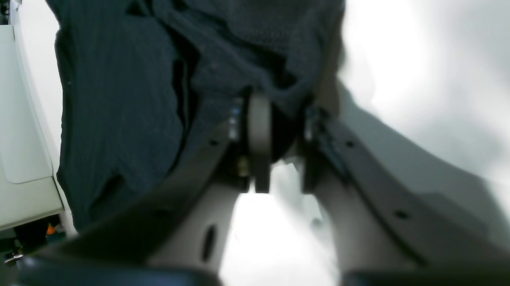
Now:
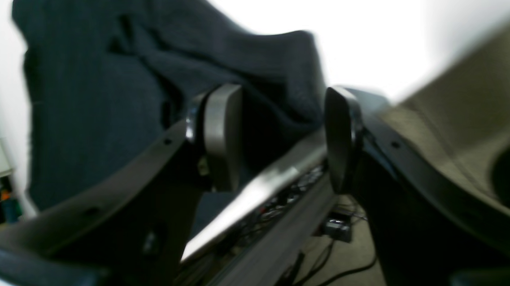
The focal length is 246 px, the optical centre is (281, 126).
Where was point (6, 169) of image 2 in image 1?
[57, 208]
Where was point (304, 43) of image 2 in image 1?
moved
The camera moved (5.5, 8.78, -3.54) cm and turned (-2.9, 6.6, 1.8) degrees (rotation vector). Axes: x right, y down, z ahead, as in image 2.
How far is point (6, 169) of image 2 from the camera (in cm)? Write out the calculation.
Same point in image 1: (57, 208)
Lens distortion: too large to triangulate
Estimated depth ≈ 62.6 cm
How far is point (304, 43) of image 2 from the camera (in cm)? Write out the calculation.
Same point in image 1: it moved, so can't triangulate
Estimated depth ≈ 11.2 cm
